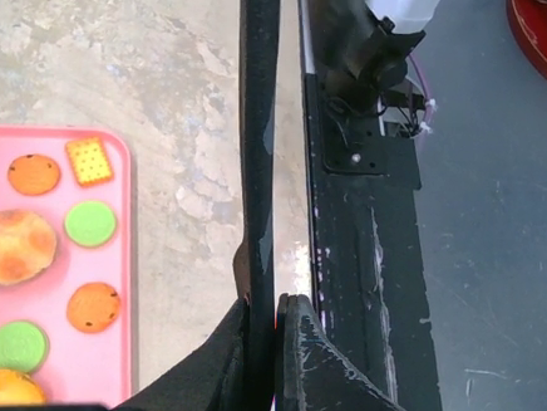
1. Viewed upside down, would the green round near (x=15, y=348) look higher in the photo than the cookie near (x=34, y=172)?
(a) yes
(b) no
a
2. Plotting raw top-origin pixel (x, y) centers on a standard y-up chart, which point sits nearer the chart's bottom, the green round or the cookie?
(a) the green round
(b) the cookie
b
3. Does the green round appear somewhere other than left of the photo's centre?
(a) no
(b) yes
a
